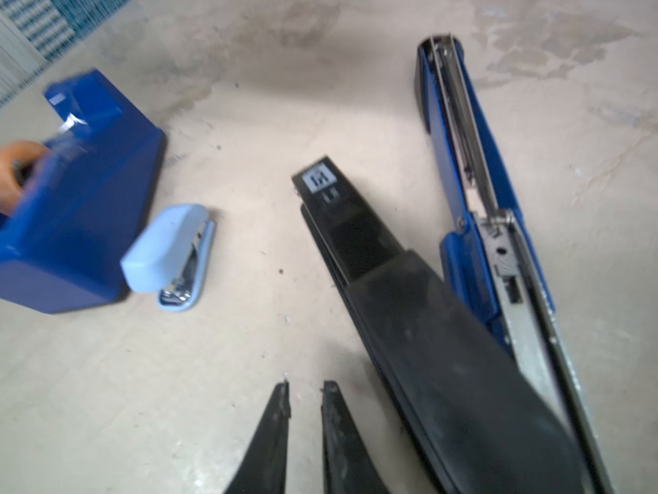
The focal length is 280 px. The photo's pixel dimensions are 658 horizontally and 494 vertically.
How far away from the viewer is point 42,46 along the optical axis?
0.412m

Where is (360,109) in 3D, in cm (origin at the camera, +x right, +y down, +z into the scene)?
(2.3, -9.9, 21.6)

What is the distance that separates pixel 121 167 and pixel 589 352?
275mm

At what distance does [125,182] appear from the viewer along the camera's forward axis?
0.183 m

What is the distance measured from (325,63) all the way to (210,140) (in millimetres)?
123

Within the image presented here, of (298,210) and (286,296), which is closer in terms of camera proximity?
(286,296)

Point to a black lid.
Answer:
[364, 239]

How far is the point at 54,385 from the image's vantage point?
0.499 ft

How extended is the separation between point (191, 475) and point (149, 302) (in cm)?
9.4

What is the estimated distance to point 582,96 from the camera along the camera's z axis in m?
0.187

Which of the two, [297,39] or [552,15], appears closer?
[552,15]

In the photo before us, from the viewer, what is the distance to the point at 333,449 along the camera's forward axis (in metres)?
0.067

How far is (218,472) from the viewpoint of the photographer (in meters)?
0.122

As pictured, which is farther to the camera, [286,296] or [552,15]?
[552,15]

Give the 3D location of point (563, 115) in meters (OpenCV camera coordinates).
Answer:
(0.143, -0.076, 0.182)

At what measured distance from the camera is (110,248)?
0.163 metres

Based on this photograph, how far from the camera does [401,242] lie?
0.160 metres

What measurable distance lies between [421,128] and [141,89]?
30.6cm
